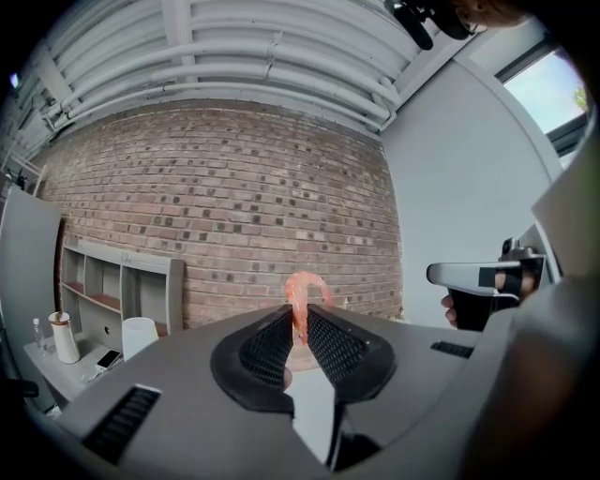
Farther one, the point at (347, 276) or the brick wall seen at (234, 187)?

the point at (347, 276)

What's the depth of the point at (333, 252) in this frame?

approx. 77 cm

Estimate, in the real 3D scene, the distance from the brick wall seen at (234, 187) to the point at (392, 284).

approx. 118 cm

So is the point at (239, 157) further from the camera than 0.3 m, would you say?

yes

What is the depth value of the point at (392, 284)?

approx. 87 cm

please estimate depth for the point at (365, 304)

approx. 78 cm

